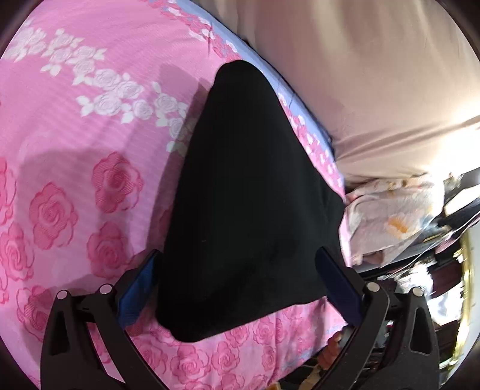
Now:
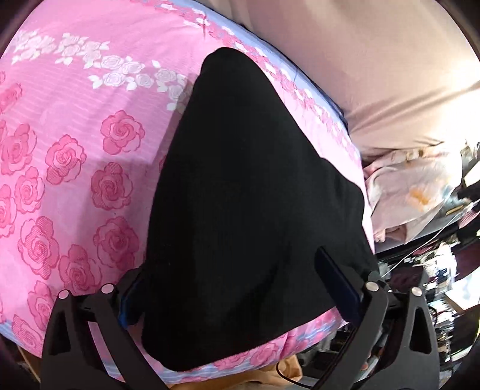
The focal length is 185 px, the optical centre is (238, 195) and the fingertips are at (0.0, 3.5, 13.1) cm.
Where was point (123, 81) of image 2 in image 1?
[117, 109]
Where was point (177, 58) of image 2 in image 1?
[179, 80]
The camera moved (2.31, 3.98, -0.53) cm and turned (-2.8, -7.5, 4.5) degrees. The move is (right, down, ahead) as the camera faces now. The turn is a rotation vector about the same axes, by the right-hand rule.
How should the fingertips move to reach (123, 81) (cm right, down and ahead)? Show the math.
Same point in image 1: (117, 109)
Lens distortion: too large to triangulate
Estimated depth: about 11.9 cm
Right of the camera: about -10.5 cm
Down from the camera: about -10.3 cm
Offset = (right, down, depth) - fingertips = (-10.5, -10.3, 11.9) - (0.0, 3.5, 13.1) = (-10.5, -13.8, -1.2) cm
Between the fingers? no
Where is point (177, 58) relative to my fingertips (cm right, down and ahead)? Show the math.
Same point in image 1: (179, 80)
Lens distortion: too large to triangulate
Estimated depth: about 17.1 cm
Right of the camera: about -7.5 cm
Down from the camera: about -16.7 cm
Offset = (right, down, depth) - fingertips = (-7.5, -16.7, 17.1) - (0.0, 3.5, 13.1) = (-7.5, -20.2, 4.0) cm
Between the fingers? no
